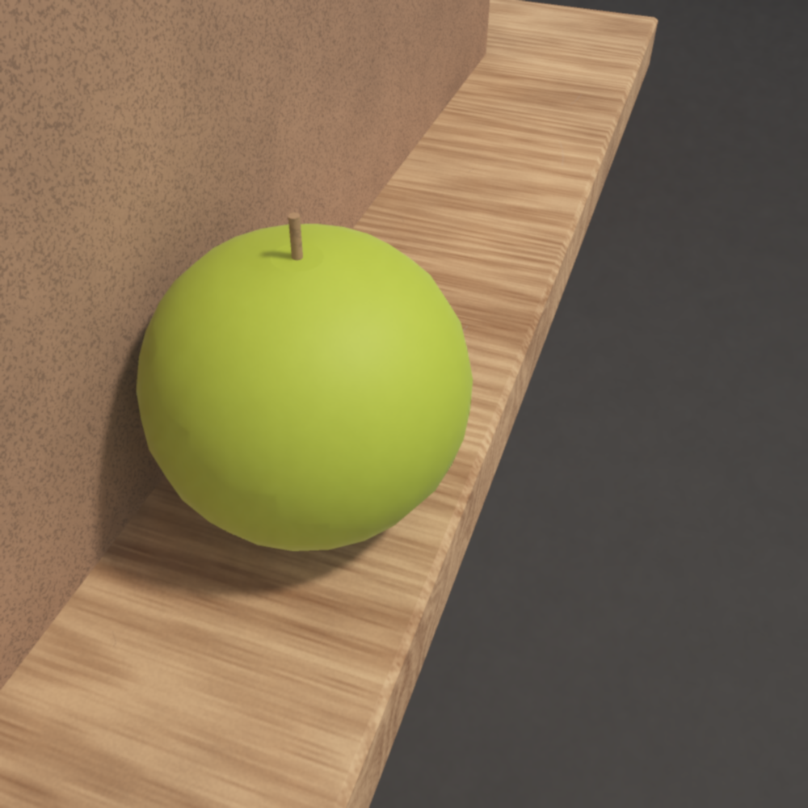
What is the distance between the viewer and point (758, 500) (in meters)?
1.176

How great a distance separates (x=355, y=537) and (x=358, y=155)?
0.176m

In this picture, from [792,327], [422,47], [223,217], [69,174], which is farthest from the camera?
[792,327]

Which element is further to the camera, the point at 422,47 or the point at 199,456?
the point at 422,47

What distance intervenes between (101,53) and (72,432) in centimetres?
8.1

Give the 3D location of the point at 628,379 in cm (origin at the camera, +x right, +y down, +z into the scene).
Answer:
(34.6, -3.8, 135.7)

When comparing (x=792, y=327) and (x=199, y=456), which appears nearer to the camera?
(x=199, y=456)

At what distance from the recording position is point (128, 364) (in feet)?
0.697

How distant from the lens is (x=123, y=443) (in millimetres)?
218

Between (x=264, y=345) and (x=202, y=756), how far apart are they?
8.7 centimetres

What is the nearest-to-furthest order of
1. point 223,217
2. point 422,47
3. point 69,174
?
point 69,174
point 223,217
point 422,47

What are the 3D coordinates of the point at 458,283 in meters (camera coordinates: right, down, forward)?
(0.019, -0.043, 0.313)

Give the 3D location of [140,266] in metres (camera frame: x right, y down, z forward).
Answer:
(-0.062, -0.033, 0.208)

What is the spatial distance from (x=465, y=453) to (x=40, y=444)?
0.114m

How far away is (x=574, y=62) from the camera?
46.5 cm

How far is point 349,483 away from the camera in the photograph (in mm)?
183

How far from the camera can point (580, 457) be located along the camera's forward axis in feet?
4.040

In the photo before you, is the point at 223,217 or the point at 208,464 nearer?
the point at 208,464

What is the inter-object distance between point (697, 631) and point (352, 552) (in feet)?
2.969

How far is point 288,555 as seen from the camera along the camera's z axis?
0.223 meters

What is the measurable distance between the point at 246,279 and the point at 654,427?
45.79 inches

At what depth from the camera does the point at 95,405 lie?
0.203m

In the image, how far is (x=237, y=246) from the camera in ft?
0.647
